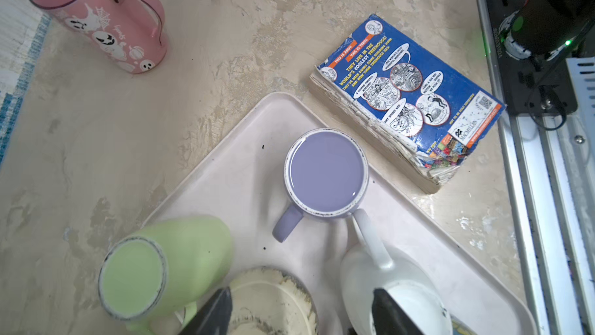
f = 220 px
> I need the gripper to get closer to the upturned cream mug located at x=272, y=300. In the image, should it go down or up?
down
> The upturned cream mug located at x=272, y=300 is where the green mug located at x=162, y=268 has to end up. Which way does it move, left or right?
right
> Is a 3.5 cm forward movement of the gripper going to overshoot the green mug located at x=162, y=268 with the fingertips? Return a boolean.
false
